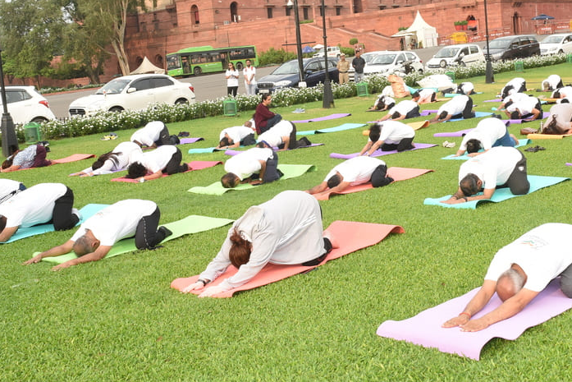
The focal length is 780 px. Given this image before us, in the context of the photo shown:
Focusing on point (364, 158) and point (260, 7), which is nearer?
point (364, 158)

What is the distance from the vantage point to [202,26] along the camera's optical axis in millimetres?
67928

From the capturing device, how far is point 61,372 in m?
5.22

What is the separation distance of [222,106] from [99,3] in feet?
131

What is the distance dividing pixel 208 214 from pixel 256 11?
64.7m

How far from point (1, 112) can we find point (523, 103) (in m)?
12.4

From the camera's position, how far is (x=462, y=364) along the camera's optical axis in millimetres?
4668

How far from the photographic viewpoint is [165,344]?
217 inches

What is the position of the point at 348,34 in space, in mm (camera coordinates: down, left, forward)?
(-12014, -4804, 59665)

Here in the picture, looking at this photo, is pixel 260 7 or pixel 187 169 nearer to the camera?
pixel 187 169

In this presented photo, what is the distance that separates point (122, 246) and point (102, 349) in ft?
8.92

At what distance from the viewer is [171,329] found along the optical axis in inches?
228

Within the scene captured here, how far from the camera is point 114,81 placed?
23.3m

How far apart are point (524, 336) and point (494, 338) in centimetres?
21

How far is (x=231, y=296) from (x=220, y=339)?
32.9 inches

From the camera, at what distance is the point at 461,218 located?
8199 millimetres

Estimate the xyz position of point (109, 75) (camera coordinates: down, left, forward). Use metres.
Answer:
(-9.96, 15.17, 68.51)

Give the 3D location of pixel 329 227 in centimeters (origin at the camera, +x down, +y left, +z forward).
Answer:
(38, -46, 826)

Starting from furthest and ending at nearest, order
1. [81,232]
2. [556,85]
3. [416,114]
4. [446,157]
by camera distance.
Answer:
[556,85]
[416,114]
[446,157]
[81,232]

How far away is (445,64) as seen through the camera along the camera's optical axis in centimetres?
3377

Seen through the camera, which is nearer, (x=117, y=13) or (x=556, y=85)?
(x=556, y=85)

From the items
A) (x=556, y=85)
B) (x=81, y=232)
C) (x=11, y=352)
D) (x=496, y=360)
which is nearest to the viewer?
(x=496, y=360)

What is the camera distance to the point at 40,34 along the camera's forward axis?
59.1m
